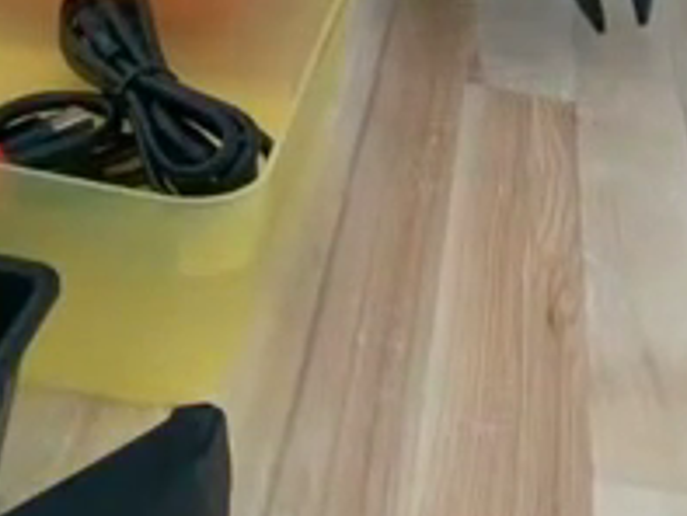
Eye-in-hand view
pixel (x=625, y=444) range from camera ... 289 millimetres
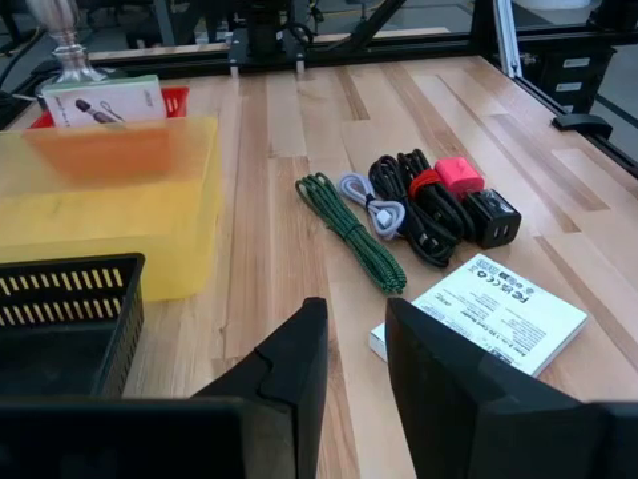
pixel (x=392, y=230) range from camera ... 347 millimetres
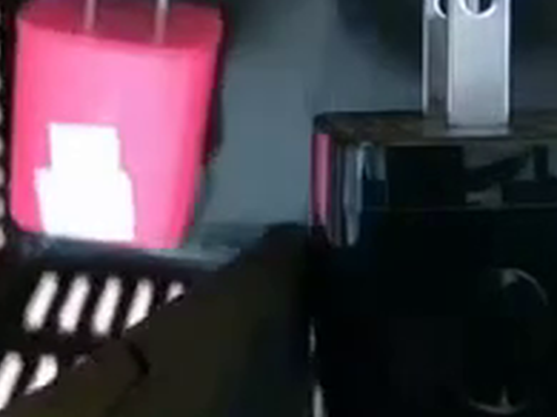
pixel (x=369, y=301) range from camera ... 88 millimetres
